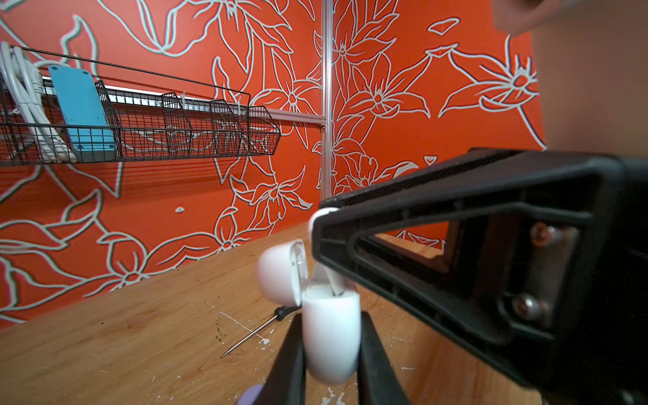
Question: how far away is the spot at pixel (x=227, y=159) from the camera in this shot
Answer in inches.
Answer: ~27.3 in

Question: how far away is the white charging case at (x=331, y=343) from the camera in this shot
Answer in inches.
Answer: ~2.8 in

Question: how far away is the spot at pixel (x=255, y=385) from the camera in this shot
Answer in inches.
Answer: ~12.0 in

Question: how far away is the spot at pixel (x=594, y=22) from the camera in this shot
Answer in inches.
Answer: ~2.5 in

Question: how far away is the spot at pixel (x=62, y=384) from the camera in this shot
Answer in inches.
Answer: ~12.0 in

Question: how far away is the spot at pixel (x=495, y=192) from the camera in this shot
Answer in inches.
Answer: ~2.5 in

